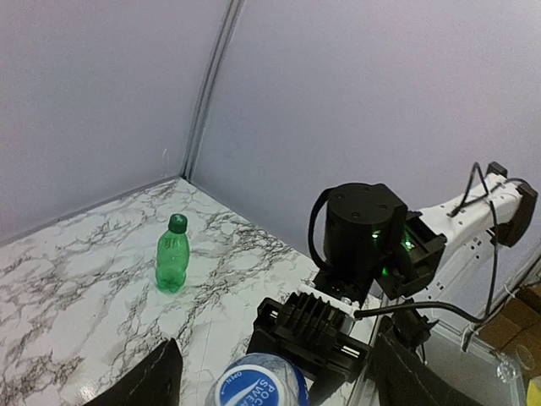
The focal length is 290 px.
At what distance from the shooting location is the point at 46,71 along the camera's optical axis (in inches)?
14.45

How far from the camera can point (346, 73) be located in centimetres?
62.0

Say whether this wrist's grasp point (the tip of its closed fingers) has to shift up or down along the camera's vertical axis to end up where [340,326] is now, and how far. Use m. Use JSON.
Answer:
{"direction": "down", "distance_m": 0.019}

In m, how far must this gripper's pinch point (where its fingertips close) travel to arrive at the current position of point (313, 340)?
0.075

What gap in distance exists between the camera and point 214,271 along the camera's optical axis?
1.953 ft

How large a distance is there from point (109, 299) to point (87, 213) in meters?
0.268

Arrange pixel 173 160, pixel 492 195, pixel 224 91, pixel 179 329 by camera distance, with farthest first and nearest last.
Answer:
pixel 173 160, pixel 224 91, pixel 179 329, pixel 492 195

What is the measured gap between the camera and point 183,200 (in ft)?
2.560

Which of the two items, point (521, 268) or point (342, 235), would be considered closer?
point (342, 235)

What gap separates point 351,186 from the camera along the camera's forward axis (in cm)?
24.0

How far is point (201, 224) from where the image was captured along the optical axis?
0.717m

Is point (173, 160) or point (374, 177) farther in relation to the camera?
point (173, 160)

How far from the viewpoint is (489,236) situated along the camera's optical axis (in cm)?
36.6

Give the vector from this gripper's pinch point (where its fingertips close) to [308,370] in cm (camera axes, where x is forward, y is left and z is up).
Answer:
(9.4, -2.3, -6.6)

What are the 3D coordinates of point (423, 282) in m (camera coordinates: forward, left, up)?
(0.264, -0.154, -0.078)

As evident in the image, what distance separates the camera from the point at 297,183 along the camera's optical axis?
2.539ft

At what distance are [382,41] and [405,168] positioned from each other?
1.004 ft

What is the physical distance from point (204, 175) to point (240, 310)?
0.531 m

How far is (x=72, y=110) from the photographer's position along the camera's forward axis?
1.523 feet

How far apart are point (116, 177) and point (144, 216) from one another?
137mm

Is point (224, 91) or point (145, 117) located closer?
point (145, 117)

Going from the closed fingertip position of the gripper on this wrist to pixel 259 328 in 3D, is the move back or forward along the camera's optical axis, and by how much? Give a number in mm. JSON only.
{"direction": "forward", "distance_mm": 122}

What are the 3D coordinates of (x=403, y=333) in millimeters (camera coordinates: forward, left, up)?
(478, -247, -242)

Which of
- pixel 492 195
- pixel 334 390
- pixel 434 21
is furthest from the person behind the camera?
pixel 434 21

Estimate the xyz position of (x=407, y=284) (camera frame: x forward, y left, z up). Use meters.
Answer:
(0.251, -0.128, -0.074)

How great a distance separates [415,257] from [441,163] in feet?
1.409

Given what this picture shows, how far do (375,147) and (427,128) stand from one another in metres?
0.134
